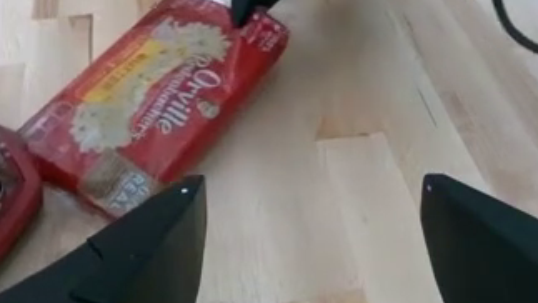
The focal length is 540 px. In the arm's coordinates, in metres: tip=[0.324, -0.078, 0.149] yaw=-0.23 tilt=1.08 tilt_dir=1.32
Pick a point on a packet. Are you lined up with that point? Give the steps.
Packet: at (155, 95)
Where the gripper would land if lowered straight down: below the image
Gap right in the image ≈ -0.071 m
Gap up in the image ≈ 0.150 m
Image right, in the arm's axes = (cos(yaw), sin(yaw)) = (cos(-0.23), sin(-0.23)) = (0.974, -0.228)
Image up, in the arm's axes = (-sin(yaw), cos(yaw)) = (0.228, 0.974)
Move = gap right · image right + gap up · image up = -0.071 · (0.974, -0.228) + 0.150 · (0.228, 0.974) = (-0.035, 0.162) m
Target = tip + move = (0.324, -0.078) + (-0.035, 0.162) = (0.289, 0.084) m
Distance to move = √((-0.035)² + 0.162²) = 0.166 m
Lined up (within 0.02 m)? 0.166 ≥ 0.02, so no
